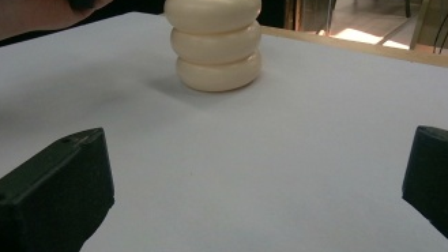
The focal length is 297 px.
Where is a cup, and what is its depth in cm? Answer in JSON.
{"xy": [215, 41], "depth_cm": 29.9}
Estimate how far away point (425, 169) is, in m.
0.081
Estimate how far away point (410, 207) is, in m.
0.189
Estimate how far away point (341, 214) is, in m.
0.190
